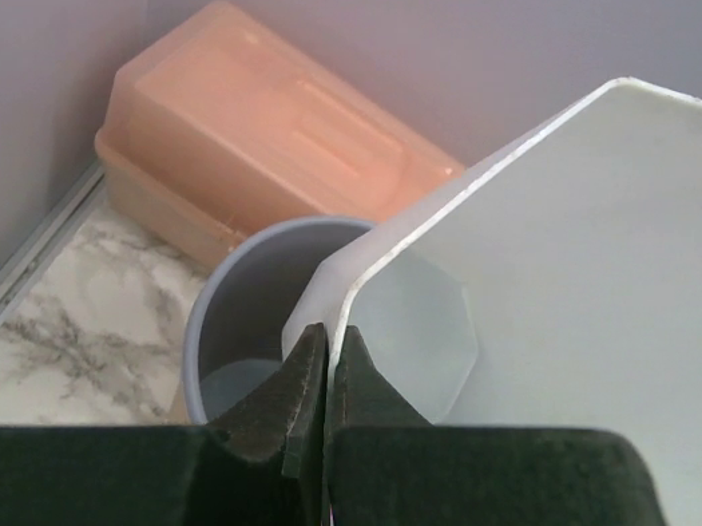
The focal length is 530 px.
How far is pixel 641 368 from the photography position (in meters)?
0.212

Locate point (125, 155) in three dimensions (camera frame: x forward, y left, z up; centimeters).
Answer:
(54.6, 23.4, 11.1)

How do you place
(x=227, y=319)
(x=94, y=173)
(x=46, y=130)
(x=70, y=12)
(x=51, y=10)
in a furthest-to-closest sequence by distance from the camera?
1. (x=94, y=173)
2. (x=46, y=130)
3. (x=70, y=12)
4. (x=51, y=10)
5. (x=227, y=319)

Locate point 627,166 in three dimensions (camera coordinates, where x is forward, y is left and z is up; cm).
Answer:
(16.3, -8.7, 3.0)

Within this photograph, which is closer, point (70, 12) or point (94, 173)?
point (70, 12)

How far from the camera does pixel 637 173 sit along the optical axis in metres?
0.164

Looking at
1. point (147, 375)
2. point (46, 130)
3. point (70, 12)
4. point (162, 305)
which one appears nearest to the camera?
point (70, 12)

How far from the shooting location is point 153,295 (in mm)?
613

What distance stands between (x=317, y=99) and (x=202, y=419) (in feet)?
1.271

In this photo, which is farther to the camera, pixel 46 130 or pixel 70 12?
pixel 46 130

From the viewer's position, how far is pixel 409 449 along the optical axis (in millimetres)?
32

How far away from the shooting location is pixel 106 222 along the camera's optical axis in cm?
63.3

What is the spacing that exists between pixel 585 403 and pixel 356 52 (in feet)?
1.650

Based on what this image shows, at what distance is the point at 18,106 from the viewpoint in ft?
1.513

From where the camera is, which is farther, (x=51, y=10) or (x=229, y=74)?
(x=229, y=74)

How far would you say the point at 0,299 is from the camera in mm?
547

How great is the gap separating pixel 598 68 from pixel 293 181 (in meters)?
0.349

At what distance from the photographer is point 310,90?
579 mm

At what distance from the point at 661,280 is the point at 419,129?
51.3cm

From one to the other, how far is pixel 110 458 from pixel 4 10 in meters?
0.471

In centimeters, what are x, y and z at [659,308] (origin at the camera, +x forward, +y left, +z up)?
(19.9, -11.9, -1.8)

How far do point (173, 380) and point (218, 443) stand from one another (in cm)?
57.9

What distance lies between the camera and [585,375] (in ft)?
0.747
